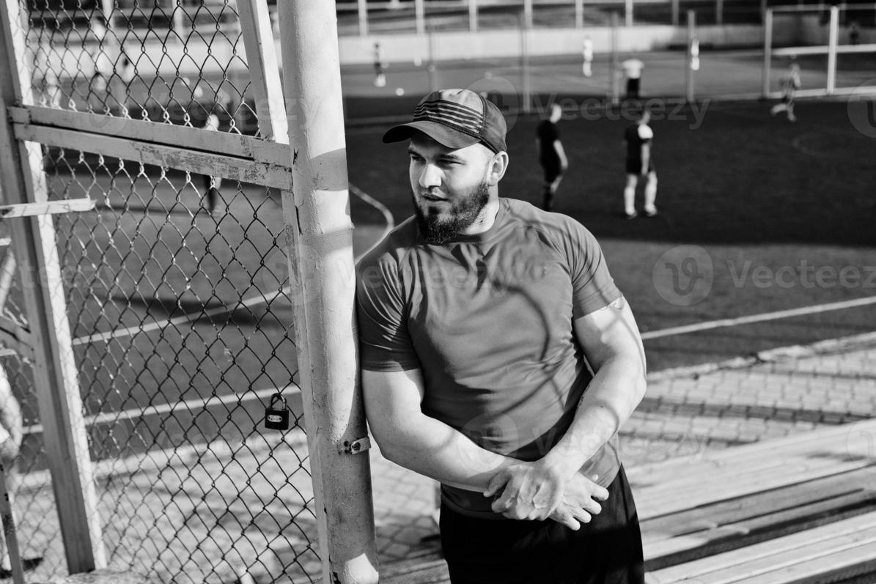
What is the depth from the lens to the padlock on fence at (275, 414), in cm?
272.3
